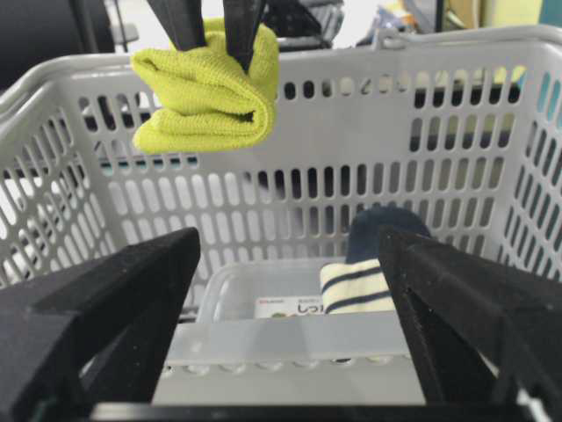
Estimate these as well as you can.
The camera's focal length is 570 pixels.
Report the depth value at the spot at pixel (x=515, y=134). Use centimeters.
44.1

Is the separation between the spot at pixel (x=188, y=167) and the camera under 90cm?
Yes

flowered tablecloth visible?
No

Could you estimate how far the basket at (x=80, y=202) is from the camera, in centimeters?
42.6

